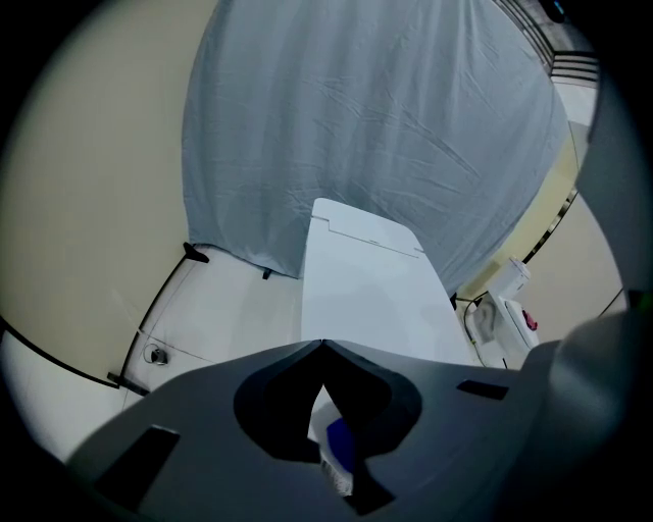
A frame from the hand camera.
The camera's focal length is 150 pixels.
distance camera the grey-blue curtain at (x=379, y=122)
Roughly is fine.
0.42 metres.

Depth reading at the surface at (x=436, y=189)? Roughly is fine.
0.53 metres.

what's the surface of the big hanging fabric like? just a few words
plain with soft creases and folds

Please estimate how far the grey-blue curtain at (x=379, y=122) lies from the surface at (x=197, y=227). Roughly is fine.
0.94 metres.

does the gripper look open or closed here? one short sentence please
it's hard to tell from this view whether the gripper is open or closed.

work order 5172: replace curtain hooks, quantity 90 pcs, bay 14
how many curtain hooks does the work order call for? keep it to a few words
90 pcs

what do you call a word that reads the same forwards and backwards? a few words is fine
a palindrome

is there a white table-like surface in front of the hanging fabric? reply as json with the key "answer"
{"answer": "yes"}

